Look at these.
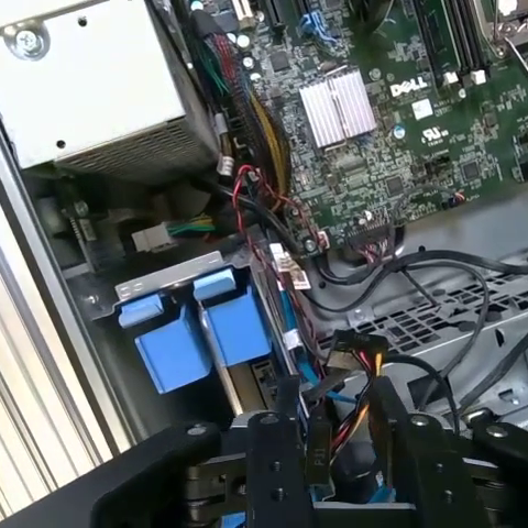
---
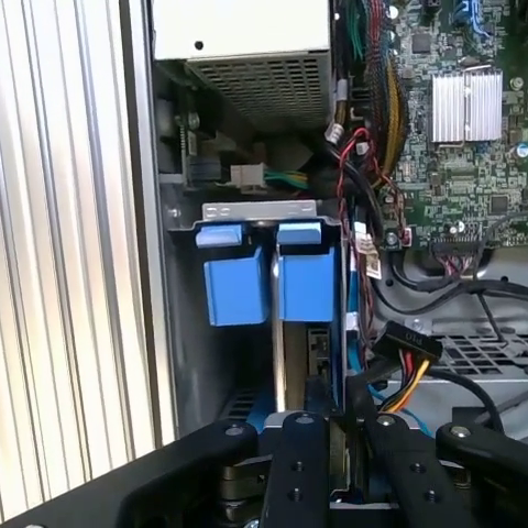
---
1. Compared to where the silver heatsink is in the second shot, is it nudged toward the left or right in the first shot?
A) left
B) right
A
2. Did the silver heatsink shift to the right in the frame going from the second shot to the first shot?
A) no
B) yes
A
